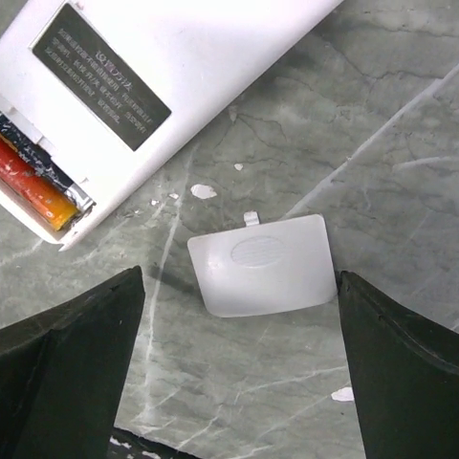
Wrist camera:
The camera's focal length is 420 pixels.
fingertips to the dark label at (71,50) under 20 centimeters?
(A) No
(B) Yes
B
